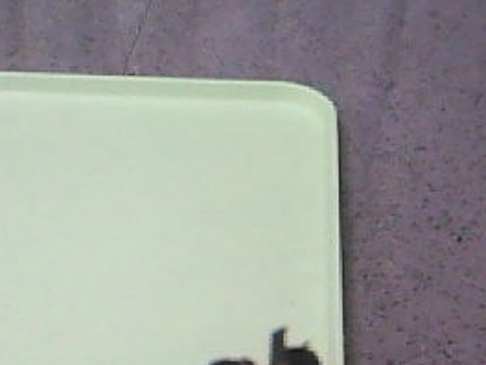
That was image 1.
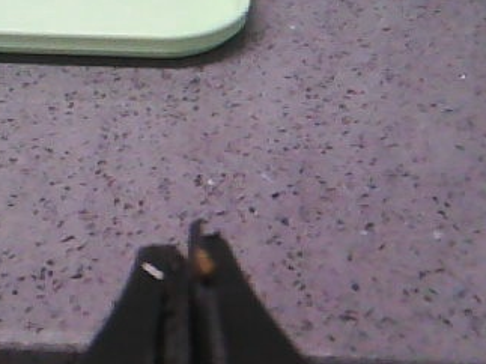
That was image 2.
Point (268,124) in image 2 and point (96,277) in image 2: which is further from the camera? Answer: Point (268,124) in image 2
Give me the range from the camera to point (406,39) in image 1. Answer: About 603 mm
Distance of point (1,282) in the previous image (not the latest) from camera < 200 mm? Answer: No
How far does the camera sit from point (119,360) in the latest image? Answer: About 82 mm
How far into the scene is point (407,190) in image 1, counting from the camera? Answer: About 460 mm
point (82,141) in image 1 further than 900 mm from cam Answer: No
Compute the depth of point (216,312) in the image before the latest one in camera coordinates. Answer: About 383 mm
